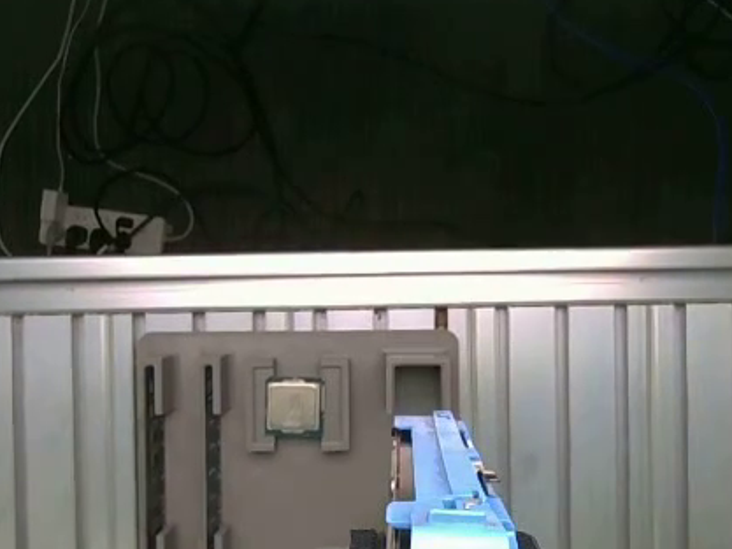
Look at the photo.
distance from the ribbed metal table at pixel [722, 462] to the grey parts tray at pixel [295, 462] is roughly 11.2in
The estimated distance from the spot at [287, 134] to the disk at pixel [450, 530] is 48.9in.
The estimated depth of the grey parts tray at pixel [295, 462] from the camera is 17.6in.
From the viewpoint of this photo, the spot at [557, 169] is 51.1in away.
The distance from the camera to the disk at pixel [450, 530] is 4.9in.
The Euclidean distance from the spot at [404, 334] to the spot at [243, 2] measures 41.9in.
